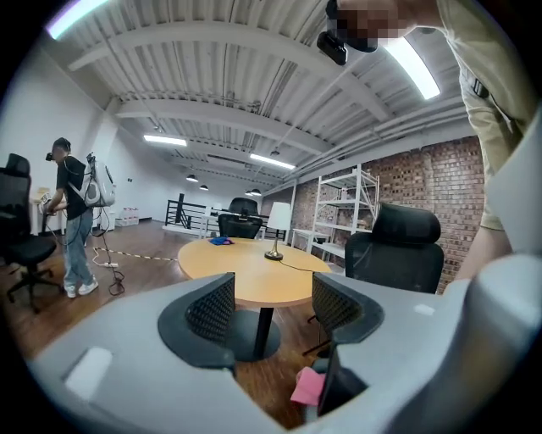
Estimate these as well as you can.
**Question:** Hey, which is nearer the camera, the spot at pixel [249, 153] or the spot at pixel [350, 171]?
**Answer:** That's the spot at pixel [350, 171].

**Question:** Hey, which is nearer the camera, the spot at pixel [297, 260] or the spot at pixel [163, 213]?
**Answer:** That's the spot at pixel [297, 260].

**Question:** Hey, which is nearer the camera, the spot at pixel [306, 185] or the spot at pixel [291, 186]?
**Answer:** That's the spot at pixel [306, 185].

**Question:** Compute the depth of the spot at pixel [178, 211] in camera coordinates. Report lengths in m.
**Answer:** About 4.02 m.

**Question:** So how far is the spot at pixel [178, 211] from the spot at pixel [306, 185] in m?
**Answer:** roughly 4.65 m

